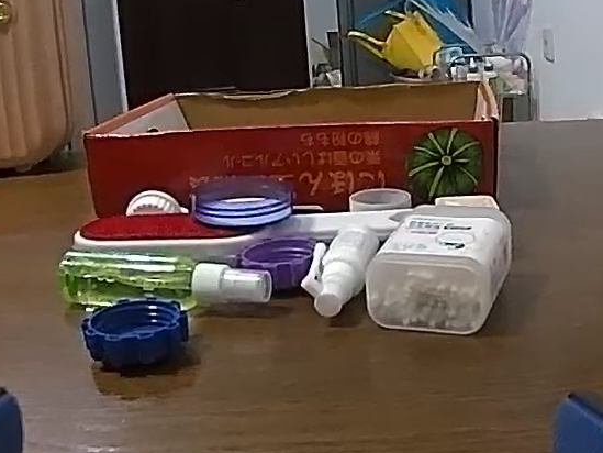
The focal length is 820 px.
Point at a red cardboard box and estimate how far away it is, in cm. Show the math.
Position in the image: (328, 141)
Edges: (88, 161), (497, 139)
Span in pixels = sqrt((497 - 88)^2 + (161 - 139)^2) = 410 px
Actual span: about 31.0 cm
Distance = focal length * actual span / span in pixels = 820 * 31.0 / 410 = 62.0 cm
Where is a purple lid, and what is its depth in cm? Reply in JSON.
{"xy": [286, 261], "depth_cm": 48.1}
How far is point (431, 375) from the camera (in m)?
0.373
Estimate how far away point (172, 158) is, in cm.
61.2
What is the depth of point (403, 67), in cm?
302.6
